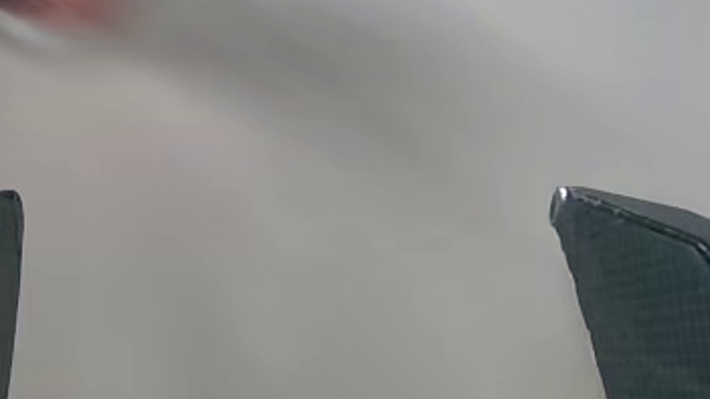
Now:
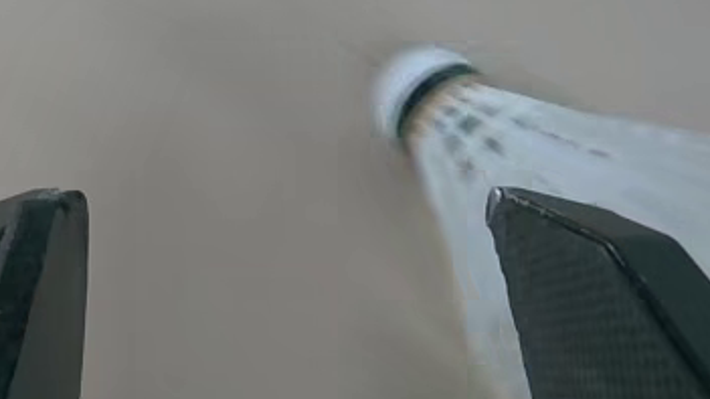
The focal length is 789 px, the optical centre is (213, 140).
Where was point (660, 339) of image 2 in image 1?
on the gripper
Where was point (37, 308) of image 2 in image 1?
on the gripper
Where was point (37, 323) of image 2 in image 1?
on the gripper
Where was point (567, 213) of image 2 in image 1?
on the gripper
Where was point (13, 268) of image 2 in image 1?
on the gripper
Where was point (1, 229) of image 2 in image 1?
on the gripper
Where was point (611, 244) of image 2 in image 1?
on the gripper
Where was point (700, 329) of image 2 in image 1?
on the gripper
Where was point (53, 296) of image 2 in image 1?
on the gripper
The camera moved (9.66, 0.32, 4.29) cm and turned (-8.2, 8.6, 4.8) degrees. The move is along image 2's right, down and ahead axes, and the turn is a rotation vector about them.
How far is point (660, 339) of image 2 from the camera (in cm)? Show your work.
In image 1: it moves with the camera, so can't triangulate
Estimated depth ≈ 6.5 cm
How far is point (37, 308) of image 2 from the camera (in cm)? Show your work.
In image 1: it moves with the camera, so can't triangulate
Estimated depth ≈ 7.0 cm
